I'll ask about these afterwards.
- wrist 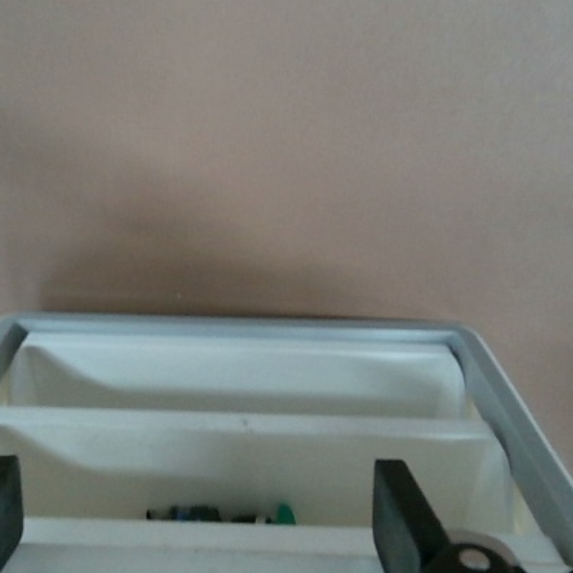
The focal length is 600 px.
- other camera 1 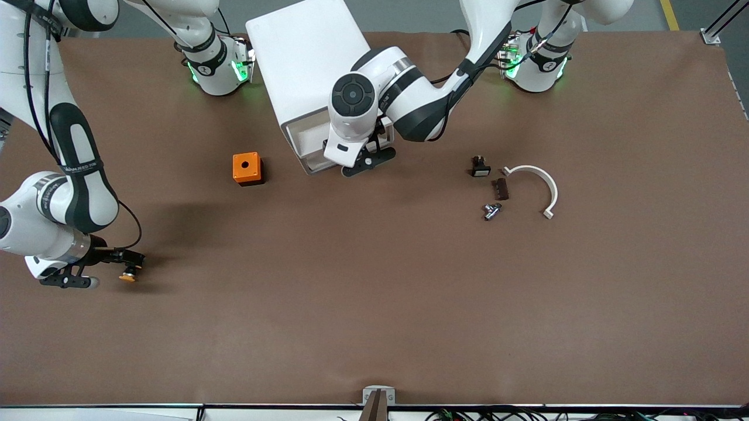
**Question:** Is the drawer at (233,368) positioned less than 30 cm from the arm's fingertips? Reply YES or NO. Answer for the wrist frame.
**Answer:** YES.

